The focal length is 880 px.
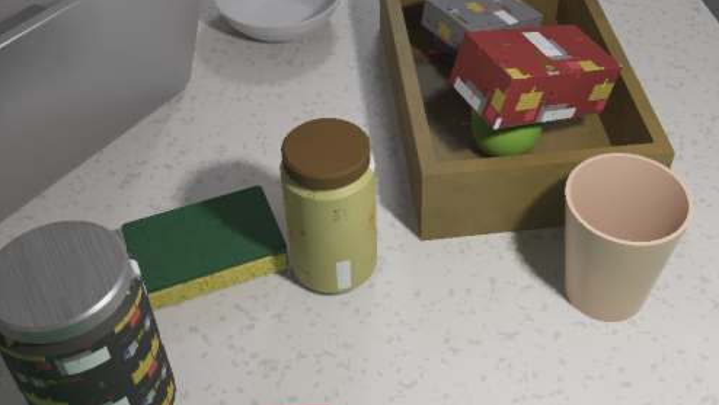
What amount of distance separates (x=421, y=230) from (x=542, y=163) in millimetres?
112

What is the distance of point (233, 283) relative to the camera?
2.258 ft

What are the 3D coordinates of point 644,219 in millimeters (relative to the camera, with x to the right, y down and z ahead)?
(215, 13, 650)

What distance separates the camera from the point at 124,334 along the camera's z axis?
527 mm

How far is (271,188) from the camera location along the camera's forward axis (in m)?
0.762

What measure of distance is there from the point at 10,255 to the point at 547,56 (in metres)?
0.412

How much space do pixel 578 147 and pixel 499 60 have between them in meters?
0.156

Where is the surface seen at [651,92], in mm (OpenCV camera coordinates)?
(285, -107, 834)

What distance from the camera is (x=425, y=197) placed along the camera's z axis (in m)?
0.678

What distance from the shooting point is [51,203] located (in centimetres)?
75.9

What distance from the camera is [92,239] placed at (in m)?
0.536

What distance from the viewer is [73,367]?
51.8cm

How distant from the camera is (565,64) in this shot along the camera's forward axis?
2.252 feet
